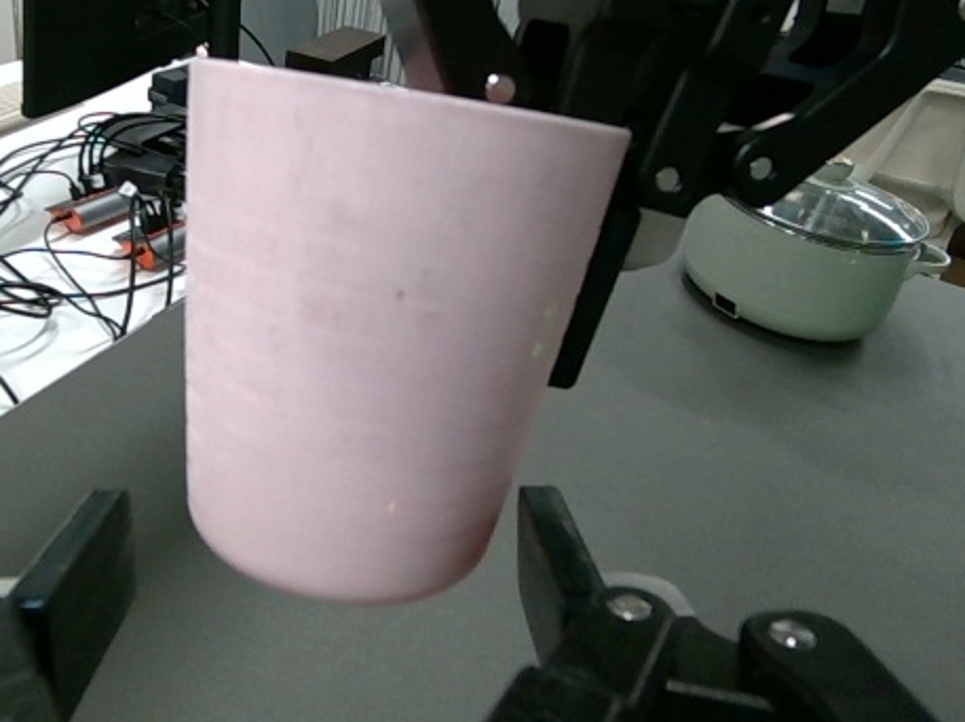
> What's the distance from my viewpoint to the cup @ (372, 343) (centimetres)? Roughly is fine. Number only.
12
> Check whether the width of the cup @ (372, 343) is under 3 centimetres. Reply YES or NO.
NO.
